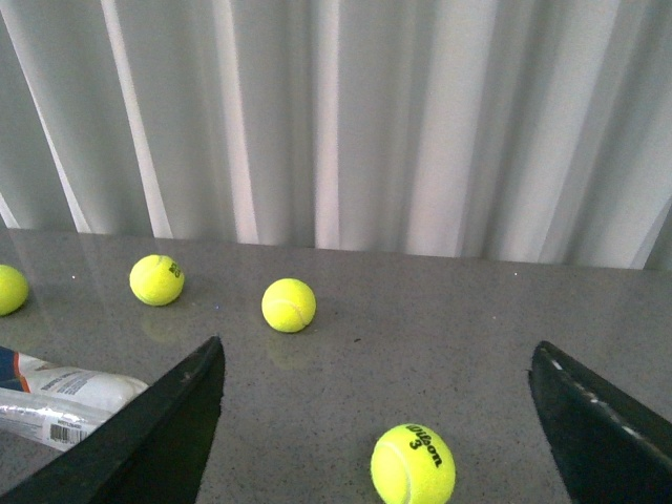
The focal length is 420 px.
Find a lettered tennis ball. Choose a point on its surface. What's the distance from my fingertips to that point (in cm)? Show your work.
Where the fingertips would meet: pixel (369, 350), depth ≈ 10.0 cm
Lettered tennis ball: pixel (412, 461), depth ≈ 31.0 cm
Forward = object depth - fingertip depth = 31.0 - 10.0 = 21.0 cm
Right of the fingertips ≈ 4.9 cm
Down from the fingertips ≈ 13.0 cm
Distance = √(forward² + right² + down²) = √(21.0² + 4.9² + 13.0²) = 25.2 cm
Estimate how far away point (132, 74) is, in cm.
58.7
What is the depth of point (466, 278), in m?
0.655
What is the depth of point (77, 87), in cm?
63.1
